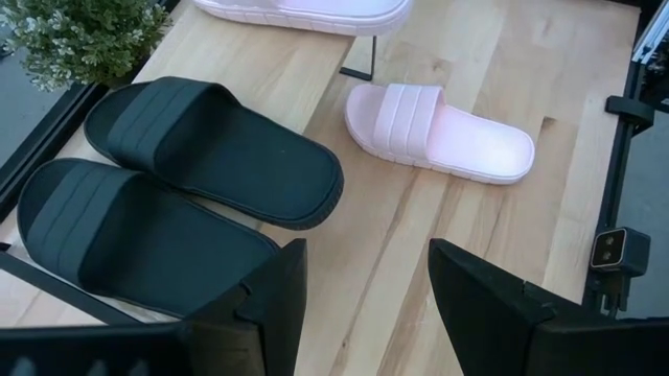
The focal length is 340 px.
In the gripper's own frame, what's the up/down move from the current aim to the plant? A rough figure will do. Use a full sentence. In the wrist view, the vertical jog that puts the tool tip in line with the plant is 3in up.
Tell me the distance between the camera and the resting pink slide at [410, 130]. A rough figure will do. Use a full sentence. The picture puts the resting pink slide at [410, 130] at a depth of 16in.
In the end effector's frame, what displacement reaches the strap at [410, 103]? A rough figure will do. Use a full sentence. Using the gripper's own axes, the move from the fingertips to the strap at [410, 103] is 3in right, 1in up and 13in forward.
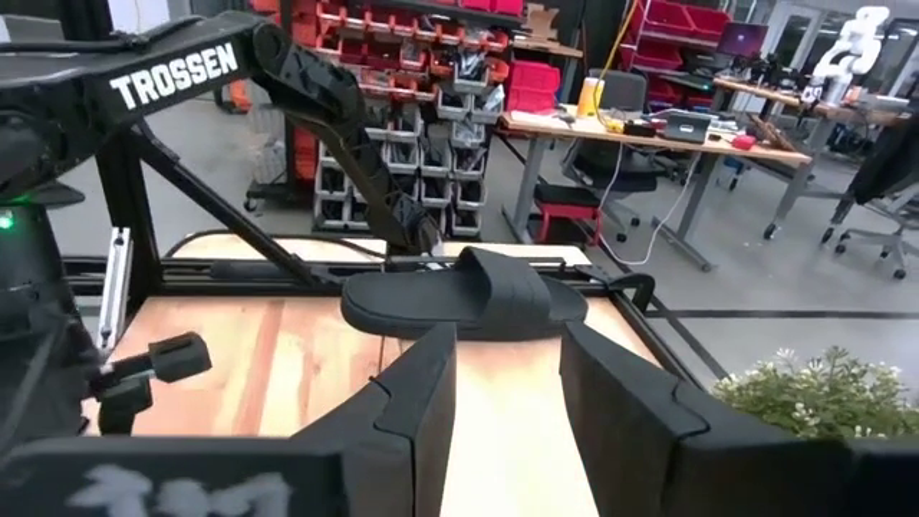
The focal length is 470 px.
In the gripper's own frame, what's the up/down move from the current aim to the plant? A rough figure will do. Use a full sentence. In the wrist view, the vertical jog that puts the tool tip in line with the plant is 7in down.
Tell me the distance between the camera and the strap. A rough figure will do. Use a full sentence. The picture puts the strap at a depth of 17in.
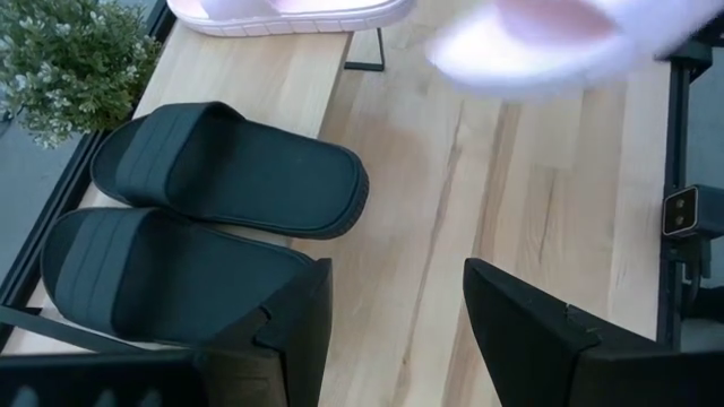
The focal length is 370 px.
In the gripper's own frame, what's the up/down move from the current aim to the plant? A rough figure will do. Use a full sentence. In the wrist view, the vertical jog that puts the tool tip in line with the plant is 3in up.
Tell me the distance between the camera and the resting pink slide at [257, 18]. A rough figure will do. Use a full sentence. The picture puts the resting pink slide at [257, 18] at a depth of 14in.
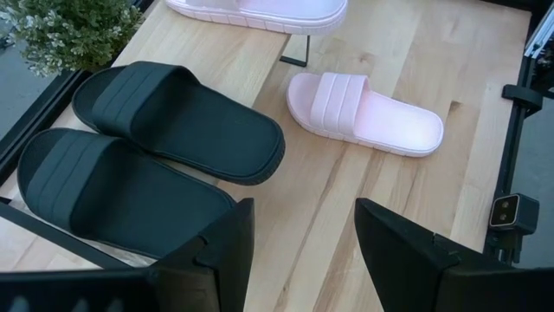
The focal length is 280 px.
In the gripper's own frame, what's the up/down move from the current aim to the plant at [75, 31]? A rough figure will do. Use a full sentence. In the wrist view, the vertical jog that puts the tool tip in line with the plant at [75, 31] is 3in up.
Tell me the distance between the camera and the resting pink slide at [341, 111]. A rough figure will do. Use a full sentence. The picture puts the resting pink slide at [341, 111] at a depth of 16in.
